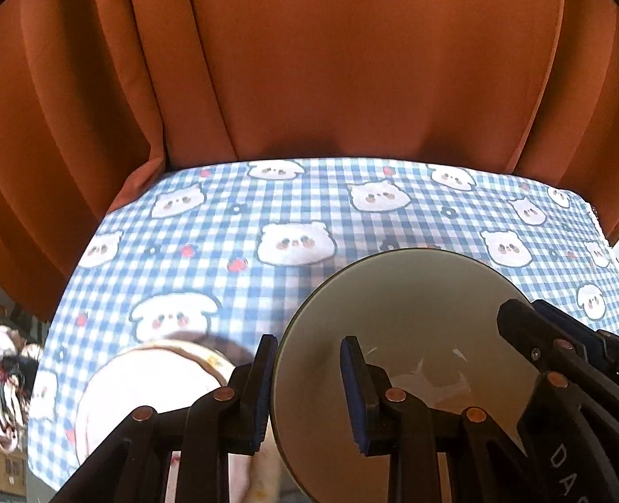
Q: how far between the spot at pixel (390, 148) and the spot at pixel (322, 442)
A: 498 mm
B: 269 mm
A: A
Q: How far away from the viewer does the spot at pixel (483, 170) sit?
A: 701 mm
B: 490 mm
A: B
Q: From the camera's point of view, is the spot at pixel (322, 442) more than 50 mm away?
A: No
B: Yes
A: B
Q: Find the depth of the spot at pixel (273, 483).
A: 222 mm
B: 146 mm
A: B
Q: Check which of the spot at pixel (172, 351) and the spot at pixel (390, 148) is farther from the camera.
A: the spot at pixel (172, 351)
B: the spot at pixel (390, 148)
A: B
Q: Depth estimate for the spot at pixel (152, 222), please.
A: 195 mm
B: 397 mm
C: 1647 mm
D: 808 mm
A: B
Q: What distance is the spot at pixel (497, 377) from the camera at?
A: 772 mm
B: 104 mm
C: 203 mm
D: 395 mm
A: B
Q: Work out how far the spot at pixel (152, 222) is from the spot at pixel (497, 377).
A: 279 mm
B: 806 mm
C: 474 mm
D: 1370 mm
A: C
